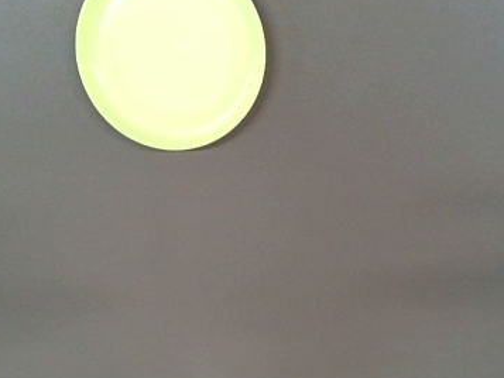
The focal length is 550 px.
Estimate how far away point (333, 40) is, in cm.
53.1
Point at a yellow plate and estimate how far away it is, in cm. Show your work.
Position in the image: (171, 50)
Edge pixels: (75, 49), (266, 49)
Size in the image = 266 - 75 = 191 px
True size: about 18.6 cm
Distance = focal length * true size / size in the image = 550 * 18.6 / 191 = 53.6 cm
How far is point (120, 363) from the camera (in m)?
0.664
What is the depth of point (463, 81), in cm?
53.9
